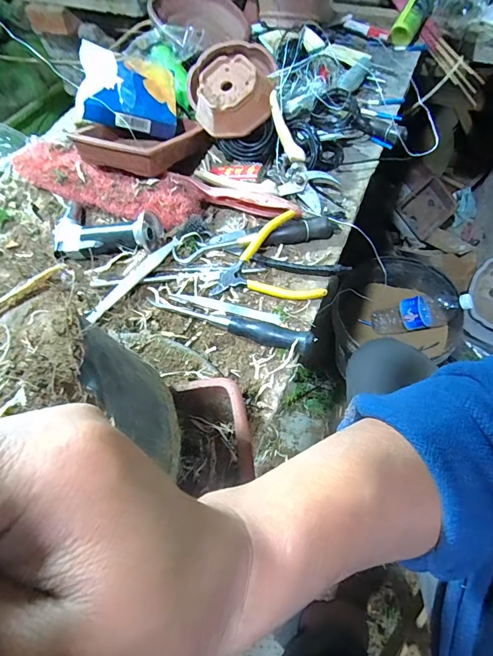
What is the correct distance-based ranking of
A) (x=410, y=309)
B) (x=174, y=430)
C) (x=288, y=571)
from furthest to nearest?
(x=410, y=309)
(x=174, y=430)
(x=288, y=571)

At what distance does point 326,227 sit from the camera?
419mm

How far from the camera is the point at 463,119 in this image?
112.2cm

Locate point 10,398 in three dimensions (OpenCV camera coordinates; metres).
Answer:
(-0.106, 0.032, 0.182)

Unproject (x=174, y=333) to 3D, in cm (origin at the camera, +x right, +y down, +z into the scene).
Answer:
(-7.0, 0.5, 38.4)

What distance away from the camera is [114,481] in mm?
99

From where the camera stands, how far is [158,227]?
1.465 feet

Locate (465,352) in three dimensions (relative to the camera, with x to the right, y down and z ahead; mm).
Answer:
(502, 57, 815)

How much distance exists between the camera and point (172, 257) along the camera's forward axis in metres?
0.427

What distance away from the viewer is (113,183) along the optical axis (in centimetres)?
47.2

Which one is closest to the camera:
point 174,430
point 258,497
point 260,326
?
point 258,497

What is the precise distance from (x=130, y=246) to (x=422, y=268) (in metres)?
0.656

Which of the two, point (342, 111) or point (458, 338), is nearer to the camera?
point (342, 111)

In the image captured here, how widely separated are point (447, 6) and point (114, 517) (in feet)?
2.769

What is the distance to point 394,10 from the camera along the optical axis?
2.115ft

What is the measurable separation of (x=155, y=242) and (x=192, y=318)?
0.114m

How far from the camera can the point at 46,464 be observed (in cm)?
9.3

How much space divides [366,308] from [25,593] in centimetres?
93.4

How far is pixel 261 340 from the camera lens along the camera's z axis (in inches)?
14.38

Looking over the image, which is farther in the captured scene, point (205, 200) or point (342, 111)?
point (342, 111)

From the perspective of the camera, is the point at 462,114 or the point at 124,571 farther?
the point at 462,114

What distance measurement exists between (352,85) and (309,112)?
121 millimetres

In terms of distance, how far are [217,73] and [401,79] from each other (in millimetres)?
298
